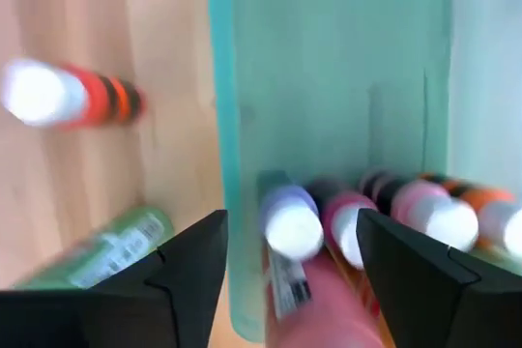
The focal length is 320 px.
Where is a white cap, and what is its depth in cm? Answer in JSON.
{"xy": [44, 97], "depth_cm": 13.8}
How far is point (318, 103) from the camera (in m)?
0.242
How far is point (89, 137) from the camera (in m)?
0.238
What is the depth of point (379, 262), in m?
0.091
